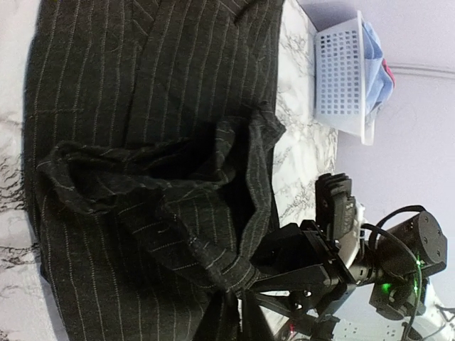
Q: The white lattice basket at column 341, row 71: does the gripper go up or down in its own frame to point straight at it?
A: up
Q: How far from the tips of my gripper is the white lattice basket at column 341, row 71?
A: 16.8 inches
